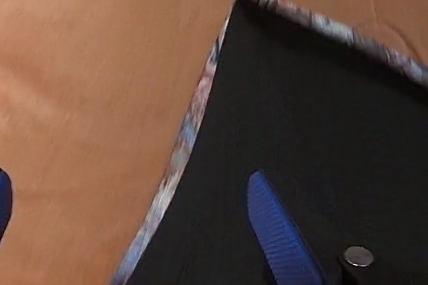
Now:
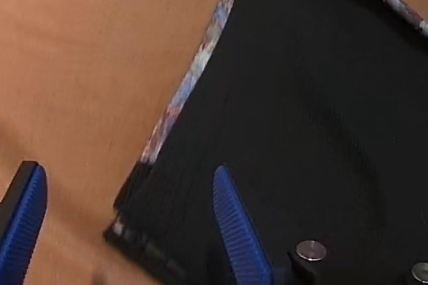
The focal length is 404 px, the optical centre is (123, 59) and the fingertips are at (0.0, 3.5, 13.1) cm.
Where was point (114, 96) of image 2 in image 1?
[59, 259]
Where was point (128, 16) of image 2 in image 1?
[73, 153]
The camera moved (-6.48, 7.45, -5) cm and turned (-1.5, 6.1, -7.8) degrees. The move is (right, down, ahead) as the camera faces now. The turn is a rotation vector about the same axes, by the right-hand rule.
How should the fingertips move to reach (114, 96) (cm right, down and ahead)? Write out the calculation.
Match in image 1: (59, 259)
Lens distortion: too large to triangulate
Depth ≈ 24.6 cm
Right of the camera = (x - centre x) · depth / focal length = (114 - 123) · 24.6 / 404 = -0.5 cm
Down from the camera = (y - centre y) · depth / focal length = (96 - 59) · 24.6 / 404 = 2.3 cm
From the fingertips = (right, down, depth) - fingertips = (-0.5, 2.3, 24.6) - (0.0, 3.5, 13.1) = (-0.5, -1.2, 11.5) cm
Between the fingers? no
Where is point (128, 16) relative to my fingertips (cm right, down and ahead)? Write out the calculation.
Match in image 1: (73, 153)
Lens distortion: small
Without the rotation = (73, 153) rotated by (1.5, -6.1, 7.8) degrees = (17, 133)
Parallax in y = 133 - 16 = 117 px
Pixels from centre = 133 - 59 = 74 px
Depth = (focal length · move down - pixels from centre · move ahead) / parallax = (404 · 7.45 - 74 · (-5)) / 117 = (3009.8 - (-370)) / 117 = 3379.8 / 117 = 28.9 cm
Right of the camera = (x - centre x) · depth / focal length = (128 - 123) · 28.9 / 404 = 0.4 cm
Down from the camera = (y - centre y) · depth / focal length = (16 - 59) · 28.9 / 404 = -3.1 cm
From the fingertips = (right, down, depth) - fingertips = (0.4, -3.1, 28.9) - (0.0, 3.5, 13.1) = (0.4, -6.6, 15.8) cm
Between the fingers? no
